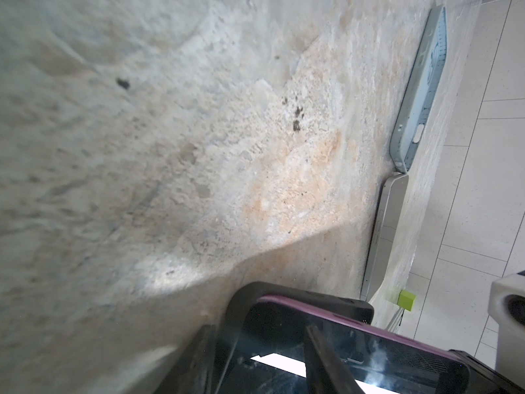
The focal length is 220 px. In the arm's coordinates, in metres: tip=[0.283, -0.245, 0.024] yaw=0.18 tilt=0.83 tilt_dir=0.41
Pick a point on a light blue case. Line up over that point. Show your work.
Light blue case: at (399, 151)
Going straight down, the gripper lands at: (254, 334)
Offset right in the image ≈ 0.211 m
Offset up in the image ≈ 0.065 m
Image right, in the arm's axes = (cos(yaw), sin(yaw)) = (cos(0.18), sin(0.18)) = (0.984, 0.179)
Image up, in the arm's axes = (-sin(yaw), cos(yaw)) = (-0.179, 0.984)
Move = offset right · image right + offset up · image up = 0.211 · (0.984, 0.179) + 0.065 · (-0.179, 0.984) = (0.196, 0.102) m
New position = tip + move = (0.283, -0.245) + (0.196, 0.102) = (0.479, -0.143) m
Distance to move = √(0.196² + 0.102²) = 0.221 m
Lined up to begin with (within 0.02 m)? 0.221 ≥ 0.02, so no
